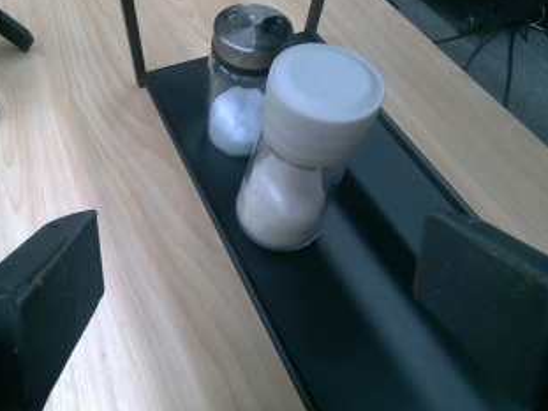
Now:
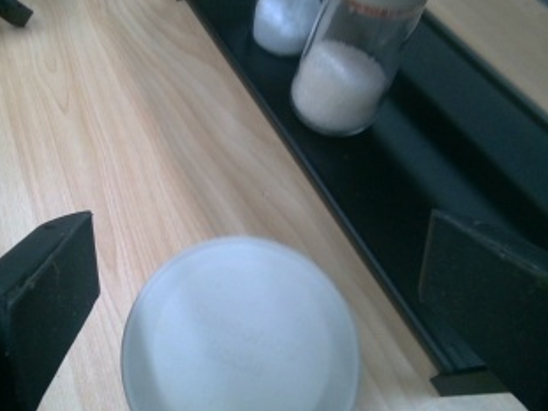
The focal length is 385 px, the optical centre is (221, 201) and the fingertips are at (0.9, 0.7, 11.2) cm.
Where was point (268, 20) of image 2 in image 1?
[221, 124]
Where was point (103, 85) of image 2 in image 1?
[57, 181]
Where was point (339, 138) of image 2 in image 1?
[283, 250]
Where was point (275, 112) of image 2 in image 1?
[222, 220]
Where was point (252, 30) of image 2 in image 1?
[207, 129]
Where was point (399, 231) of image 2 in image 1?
[333, 355]
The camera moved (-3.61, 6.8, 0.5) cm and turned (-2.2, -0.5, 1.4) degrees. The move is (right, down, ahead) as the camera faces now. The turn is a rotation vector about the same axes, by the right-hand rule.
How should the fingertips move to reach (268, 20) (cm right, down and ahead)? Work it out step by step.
Same point in image 1: (221, 124)
Lens distortion: small
Without the rotation = (221, 124) rotated by (2.2, 0.5, -1.4) degrees = (222, 108)
Parallax in y = 108 − 20 = 88 px
Pixels from centre = 108 − 201 = -93 px
Depth = (focal length × move down − pixels from centre × move ahead) / parallax = (385 × 6.8 − (-93) × 0.5) / 88 = (2618 − (-46.5)) / 88 = 2664.5 / 88 = 30.3 cm
Right of the camera ≈ 3.8 cm
Down from the camera ≈ -14.4 cm
Offset = (right, down, depth) − fingertips = (3.8, -14.4, 30.3) − (0.9, 0.7, 11.2) = (2.9, -15.1, 19.1) cm
Would closing now pinch that exact spot? no
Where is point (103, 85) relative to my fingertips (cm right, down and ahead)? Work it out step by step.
Same point in image 1: (57, 181)
Lens distortion: small
Without the rotation = (57, 181) rotated by (2.2, 0.5, -1.4) degrees = (60, 170)
Parallax in y = 170 − 85 = 85 px
Pixels from centre = 170 − 201 = -31 px
Depth = (focal length × move down − pixels from centre × move ahead) / parallax = (385 × 6.8 − (-31) × 0.5) / 85 = (2618 − (-15.5)) / 85 = 2633.5 / 85 = 31.0 cm
Right of the camera = (x − centre x) × depth / focal length = (103 − 221) × 31.0 / 385 = -9.5 cm
Down from the camera = (y − centre y) × depth / focal length = (85 − 201) × 31.0 / 385 = -9.3 cm
Offset = (right, down, depth) − fingertips = (-9.5, -9.3, 31.0) − (0.9, 0.7, 11.2) = (-10.4, -10.0, 19.8) cm
Would closing now pinch that exact spot? no
